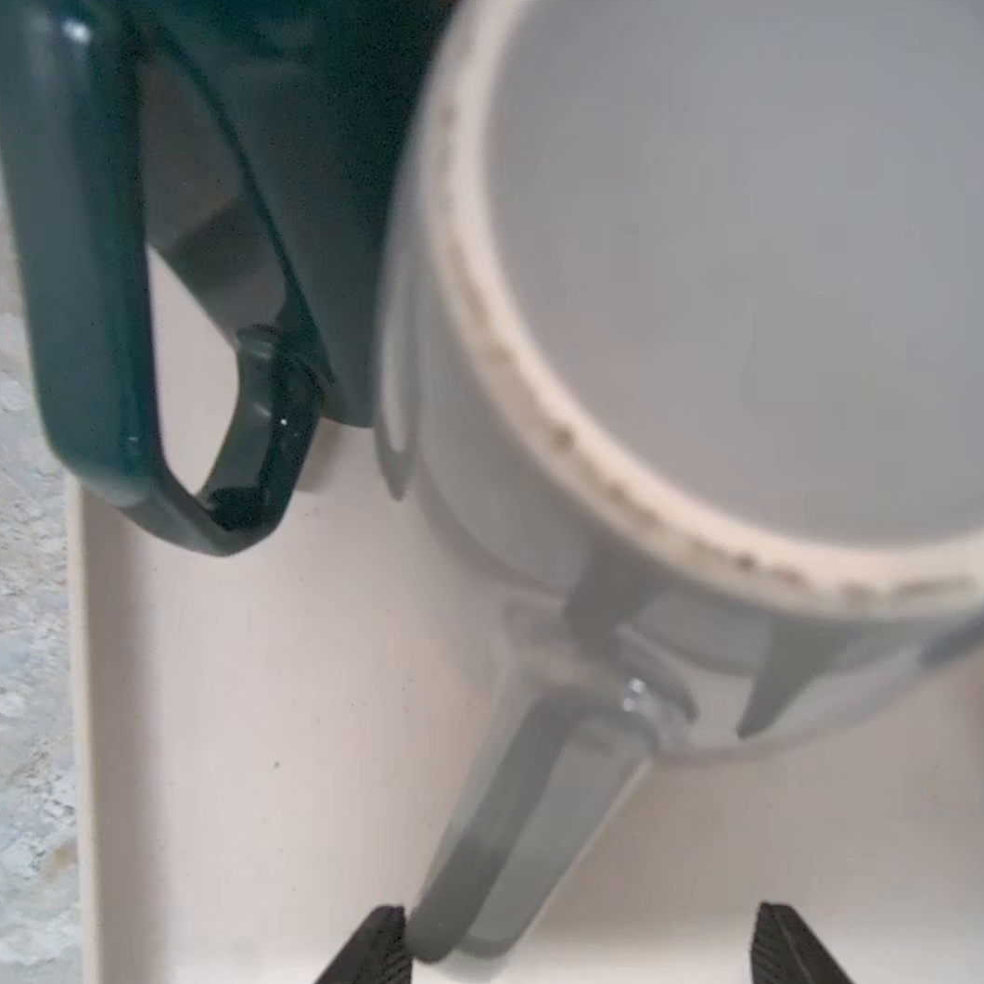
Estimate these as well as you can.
For the shortest reach from an image edge to the dark green mug at (257,133), should the arm enter from the right or left edge?
[A] right [B] left
B
Suppose the robot wants the beige tray at (257,758) to leave its view as fast as possible. Should it rotate the camera left or right?
[A] right [B] left
A
